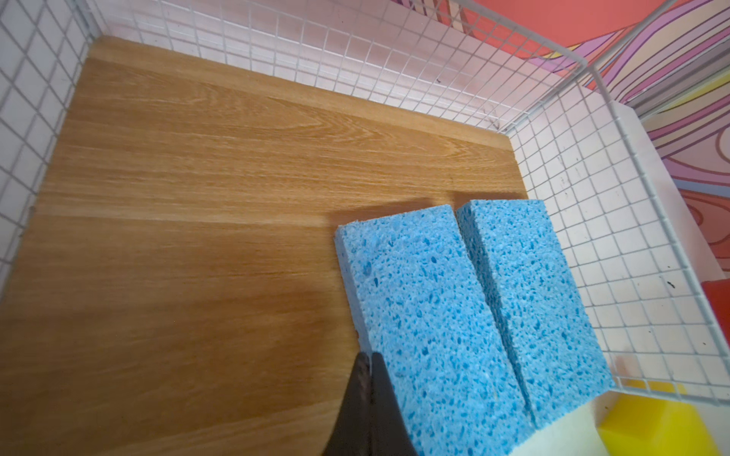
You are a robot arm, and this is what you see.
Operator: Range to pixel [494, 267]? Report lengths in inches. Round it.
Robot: Maybe 6 in.
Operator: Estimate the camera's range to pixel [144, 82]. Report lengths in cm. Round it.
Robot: Maybe 12 cm.
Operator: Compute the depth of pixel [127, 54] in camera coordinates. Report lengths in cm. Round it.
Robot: Around 13 cm.
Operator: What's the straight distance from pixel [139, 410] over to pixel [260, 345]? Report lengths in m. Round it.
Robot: About 0.04 m apart.
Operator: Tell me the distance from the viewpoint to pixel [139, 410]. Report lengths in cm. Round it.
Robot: It's roughly 9 cm from the lens.
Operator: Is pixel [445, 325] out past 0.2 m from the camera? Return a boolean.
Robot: False
